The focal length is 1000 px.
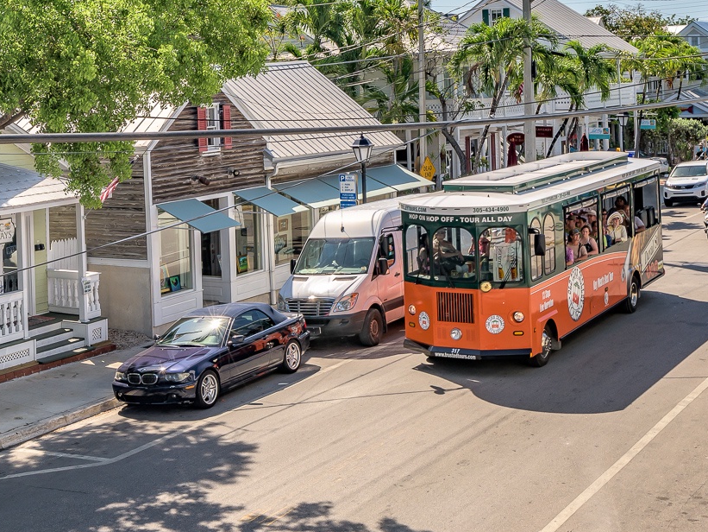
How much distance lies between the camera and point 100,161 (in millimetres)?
16957

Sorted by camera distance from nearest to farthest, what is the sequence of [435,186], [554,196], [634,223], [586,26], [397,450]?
1. [397,450]
2. [554,196]
3. [634,223]
4. [435,186]
5. [586,26]

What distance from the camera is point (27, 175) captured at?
784 inches

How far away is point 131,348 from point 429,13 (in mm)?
23164

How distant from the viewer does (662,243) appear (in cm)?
2988

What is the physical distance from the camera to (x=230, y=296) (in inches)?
946

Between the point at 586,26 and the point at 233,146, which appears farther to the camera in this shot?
the point at 586,26

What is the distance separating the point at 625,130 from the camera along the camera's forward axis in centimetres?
6163

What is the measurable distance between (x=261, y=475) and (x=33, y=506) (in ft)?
9.19

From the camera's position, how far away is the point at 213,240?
24.6m

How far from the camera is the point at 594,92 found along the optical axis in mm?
53193

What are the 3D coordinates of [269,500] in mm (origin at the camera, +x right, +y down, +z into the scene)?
(-1004, 2763, 11990)

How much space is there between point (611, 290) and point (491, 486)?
9692 millimetres

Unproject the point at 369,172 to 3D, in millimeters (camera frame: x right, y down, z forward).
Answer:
(468, -2842, 30153)

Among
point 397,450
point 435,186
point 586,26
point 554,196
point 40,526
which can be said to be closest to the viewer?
point 40,526

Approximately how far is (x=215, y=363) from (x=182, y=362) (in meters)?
0.57

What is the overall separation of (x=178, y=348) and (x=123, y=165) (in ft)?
10.5

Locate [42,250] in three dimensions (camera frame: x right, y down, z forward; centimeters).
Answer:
(-681, -33, 2172)

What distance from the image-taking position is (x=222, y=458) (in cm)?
1370

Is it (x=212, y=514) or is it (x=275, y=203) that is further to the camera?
(x=275, y=203)

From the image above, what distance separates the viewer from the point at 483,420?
14794 mm

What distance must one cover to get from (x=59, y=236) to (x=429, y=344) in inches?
373

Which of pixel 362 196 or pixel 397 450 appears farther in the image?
pixel 362 196
